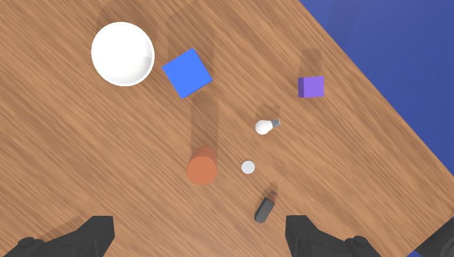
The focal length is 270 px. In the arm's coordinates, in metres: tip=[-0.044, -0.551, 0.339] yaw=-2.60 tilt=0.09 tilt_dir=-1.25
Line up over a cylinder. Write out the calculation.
Cylinder: pixel (202, 166)
Where the gripper would land: (213, 124)
Gap right in the image ~ -0.013 m
Gap up in the image ~ -0.047 m
Image right, in the arm's axes = (cos(yaw), sin(yaw)) = (cos(-2.60), sin(-2.60)) = (-0.857, -0.516)
Image up, in the arm's axes = (-sin(yaw), cos(yaw)) = (0.516, -0.857)
Move = gap right * image right + gap up * image up = -0.013 * (-0.857, -0.516) + (-0.047) * (0.516, -0.857) = (-0.013, 0.047) m
New position = tip + move = (-0.044, -0.551) + (-0.013, 0.047) = (-0.057, -0.504) m
Length of the move = sqrt((-0.013)**2 + 0.047**2) = 0.049 m
Lined up before the move (within 0.02 m)? 0.049 >= 0.02, so no
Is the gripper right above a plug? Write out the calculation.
Plug: pixel (265, 207)
Where the gripper would land: (213, 124)
Gap right in the image ~ 0.080 m
Gap up in the image ~ -0.129 m
Image right, in the arm's axes = (cos(yaw), sin(yaw)) = (cos(-2.60), sin(-2.60)) = (-0.857, -0.516)
Image up, in the arm's axes = (-sin(yaw), cos(yaw)) = (0.516, -0.857)
Move = gap right * image right + gap up * image up = 0.080 * (-0.857, -0.516) + (-0.129) * (0.516, -0.857) = (-0.135, 0.069) m
New position = tip + move = (-0.044, -0.551) + (-0.135, 0.069) = (-0.179, -0.482) m
Length of the move = sqrt((-0.135)**2 + 0.069**2) = 0.152 m
Lined up (within 0.02 m)? 0.152 >= 0.02, so no
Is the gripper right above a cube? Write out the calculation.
Cube: pixel (187, 73)
Where the gripper would land: (213, 124)
Gap right in the image ~ -0.032 m
Gap up in the image ~ 0.073 m
Image right, in the arm's axes = (cos(yaw), sin(yaw)) = (cos(-2.60), sin(-2.60)) = (-0.857, -0.516)
Image up, in the arm's axes = (-sin(yaw), cos(yaw)) = (0.516, -0.857)
Move = gap right * image right + gap up * image up = -0.032 * (-0.857, -0.516) + 0.073 * (0.516, -0.857) = (0.065, -0.046) m
New position = tip + move = (-0.044, -0.551) + (0.065, -0.046) = (0.021, -0.597) m
Length of the move = sqrt(0.065**2 + (-0.046)**2) = 0.080 m
Lined up (within 0.02 m)? 0.080 >= 0.02, so no
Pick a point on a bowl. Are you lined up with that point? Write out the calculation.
Bowl: pixel (122, 54)
Where the gripper would land: (213, 124)
Gap right in the image ~ -0.128 m
Gap up in the image ~ 0.100 m
Image right, in the arm's axes = (cos(yaw), sin(yaw)) = (cos(-2.60), sin(-2.60)) = (-0.857, -0.516)
Image up, in the arm's axes = (-sin(yaw), cos(yaw)) = (0.516, -0.857)
Move = gap right * image right + gap up * image up = -0.128 * (-0.857, -0.516) + 0.100 * (0.516, -0.857) = (0.161, -0.020) m
New position = tip + move = (-0.044, -0.551) + (0.161, -0.020) = (0.117, -0.571) m
Length of the move = sqrt(0.161**2 + (-0.020)**2) = 0.162 m
Lined up (within 0.02 m)? 0.162 >= 0.02, so no
